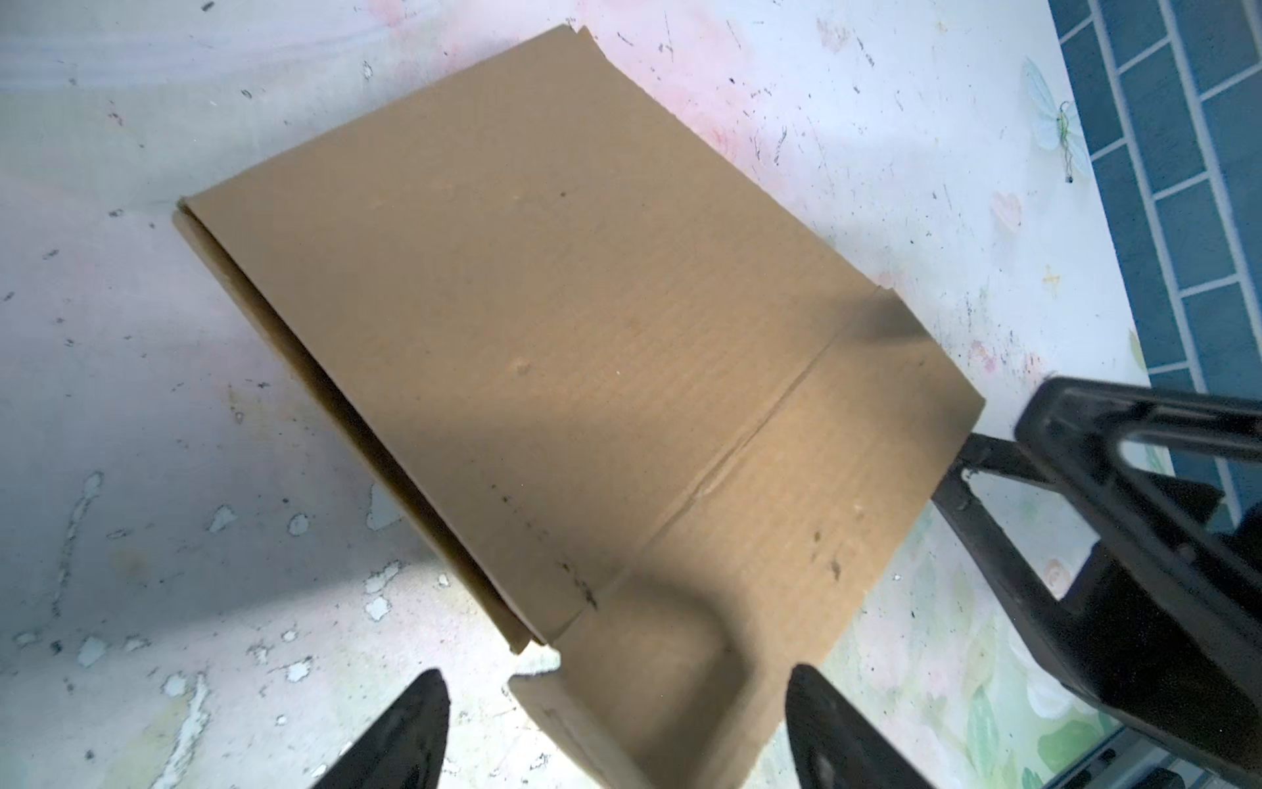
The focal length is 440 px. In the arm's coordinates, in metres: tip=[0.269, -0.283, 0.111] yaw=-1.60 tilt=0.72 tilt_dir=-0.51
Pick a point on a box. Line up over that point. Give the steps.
Box: at (659, 420)
Spot straight below the gripper: (607, 685)
Offset right in the picture ≈ 0.018 m
Offset up in the picture ≈ 0.057 m
Picture right, in the arm's axes = (cos(yaw), sin(yaw)) = (cos(-1.60), sin(-1.60)) = (-0.029, -1.000)
Picture up, in the arm's axes = (-sin(yaw), cos(yaw)) = (1.000, -0.029)
Move = offset right * picture right + offset up * picture up = 0.018 * (-0.029, -1.000) + 0.057 * (1.000, -0.029) = (0.056, -0.020) m
Goal = tip + move = (0.269, -0.283) + (0.056, -0.020) = (0.325, -0.303) m
Distance to move = sqrt(0.056^2 + (-0.020)^2) = 0.059 m
Lined up already (within 0.02 m)? 0.059 >= 0.02, so no
